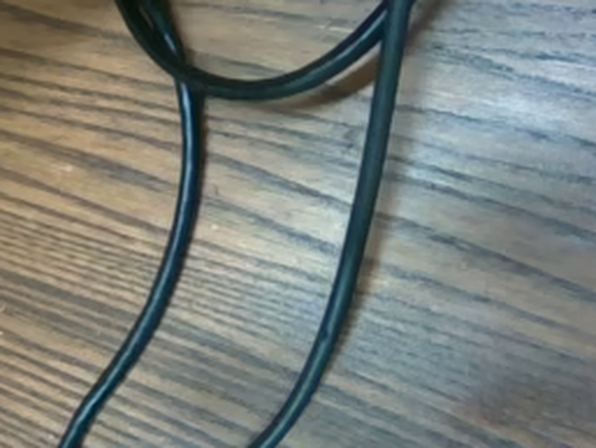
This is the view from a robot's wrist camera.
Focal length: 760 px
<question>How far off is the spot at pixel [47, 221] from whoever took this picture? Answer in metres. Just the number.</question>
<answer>0.182</answer>
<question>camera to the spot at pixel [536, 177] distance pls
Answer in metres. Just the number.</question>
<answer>0.158</answer>
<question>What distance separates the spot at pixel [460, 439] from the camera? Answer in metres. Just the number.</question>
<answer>0.160</answer>
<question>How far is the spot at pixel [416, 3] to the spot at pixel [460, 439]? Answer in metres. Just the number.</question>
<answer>0.089</answer>
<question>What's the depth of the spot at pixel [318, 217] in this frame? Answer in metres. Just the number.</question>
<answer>0.167</answer>
